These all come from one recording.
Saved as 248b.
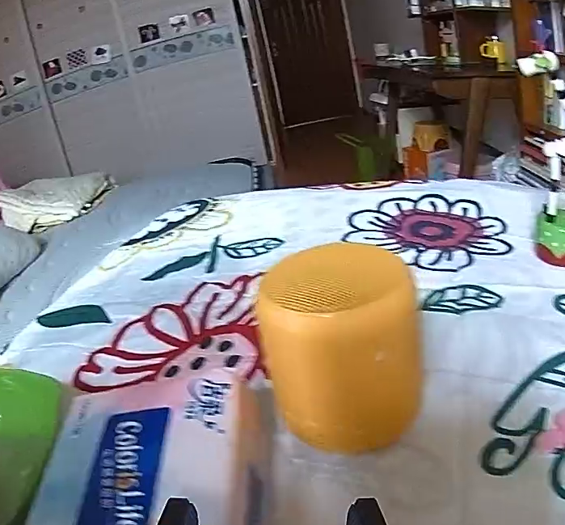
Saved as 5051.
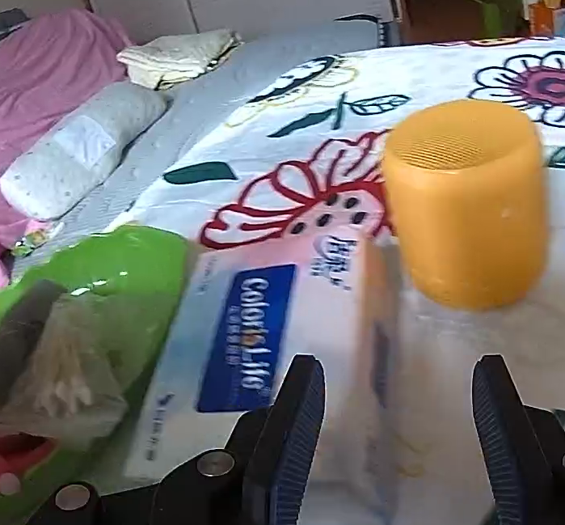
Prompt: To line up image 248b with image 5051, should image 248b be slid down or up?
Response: up

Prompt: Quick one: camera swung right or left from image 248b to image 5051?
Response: left

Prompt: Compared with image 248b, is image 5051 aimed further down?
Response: yes

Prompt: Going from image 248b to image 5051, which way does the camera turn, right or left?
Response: left

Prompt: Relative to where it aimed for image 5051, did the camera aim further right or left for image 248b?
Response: right

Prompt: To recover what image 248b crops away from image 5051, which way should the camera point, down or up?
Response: down

